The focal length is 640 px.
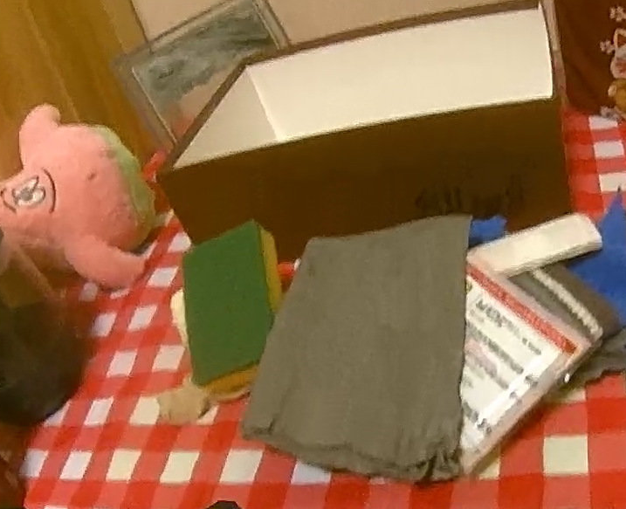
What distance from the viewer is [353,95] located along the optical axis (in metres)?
0.735

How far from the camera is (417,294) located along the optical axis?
0.424 metres

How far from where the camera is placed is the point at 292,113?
2.531 feet

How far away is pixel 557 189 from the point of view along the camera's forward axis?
478mm

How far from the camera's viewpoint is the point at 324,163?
20.26 inches

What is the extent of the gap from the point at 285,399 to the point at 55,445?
25.3 centimetres

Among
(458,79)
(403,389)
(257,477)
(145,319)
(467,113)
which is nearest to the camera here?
(403,389)

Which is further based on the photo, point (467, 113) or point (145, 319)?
point (145, 319)

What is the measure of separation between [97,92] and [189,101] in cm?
14.4

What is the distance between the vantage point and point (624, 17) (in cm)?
51.5

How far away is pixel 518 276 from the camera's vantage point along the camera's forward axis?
0.407 meters

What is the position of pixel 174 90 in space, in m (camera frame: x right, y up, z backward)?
(-0.176, 0.203, -0.780)

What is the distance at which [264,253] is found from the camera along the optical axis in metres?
0.486

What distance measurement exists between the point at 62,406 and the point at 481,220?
15.82 inches

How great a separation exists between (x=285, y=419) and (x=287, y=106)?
461 millimetres

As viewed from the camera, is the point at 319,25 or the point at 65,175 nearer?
the point at 65,175

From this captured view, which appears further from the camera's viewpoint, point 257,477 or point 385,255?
point 385,255

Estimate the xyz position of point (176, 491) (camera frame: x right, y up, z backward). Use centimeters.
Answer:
(-10.1, -16.1, -43.4)

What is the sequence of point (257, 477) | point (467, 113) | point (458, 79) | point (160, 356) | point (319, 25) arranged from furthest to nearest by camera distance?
point (319, 25) → point (458, 79) → point (160, 356) → point (467, 113) → point (257, 477)

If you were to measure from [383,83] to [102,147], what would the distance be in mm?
313

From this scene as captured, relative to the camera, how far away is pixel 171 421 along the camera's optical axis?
1.578ft

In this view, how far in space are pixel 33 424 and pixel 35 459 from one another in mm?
45

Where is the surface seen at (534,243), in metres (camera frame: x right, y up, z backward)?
(0.146, 0.009, -0.417)
